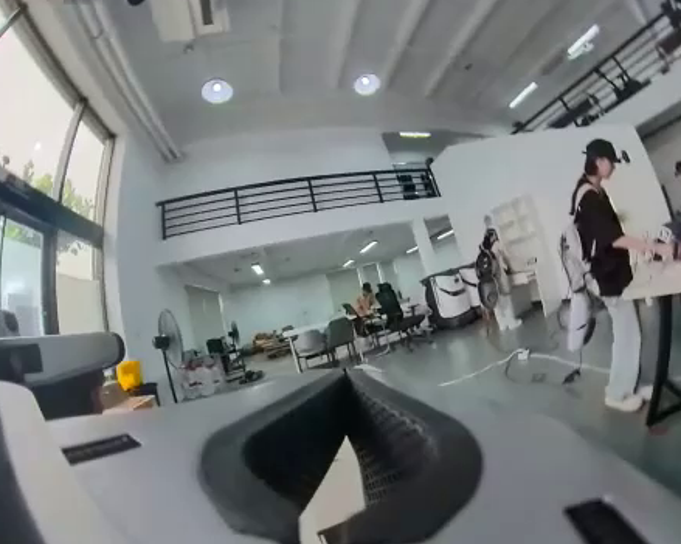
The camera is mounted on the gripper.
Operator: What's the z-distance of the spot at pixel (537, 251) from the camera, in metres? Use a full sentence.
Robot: From the lens, the spot at pixel (537, 251) is about 3.024 metres away.
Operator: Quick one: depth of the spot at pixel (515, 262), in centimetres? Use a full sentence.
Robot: The estimated depth of the spot at pixel (515, 262) from the camera is 344.9 centimetres.
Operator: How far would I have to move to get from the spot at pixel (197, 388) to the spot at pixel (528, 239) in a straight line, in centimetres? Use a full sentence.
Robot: Measured point to point, the spot at pixel (197, 388) and the spot at pixel (528, 239) are 585.6 centimetres apart.
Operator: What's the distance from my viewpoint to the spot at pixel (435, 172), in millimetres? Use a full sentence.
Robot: The z-distance from the camera to the spot at pixel (435, 172) is 4982 millimetres.
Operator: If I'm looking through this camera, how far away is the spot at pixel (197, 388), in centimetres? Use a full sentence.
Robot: Looking through the camera, the spot at pixel (197, 388) is about 330.7 centimetres away.
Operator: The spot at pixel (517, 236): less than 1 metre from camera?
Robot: no
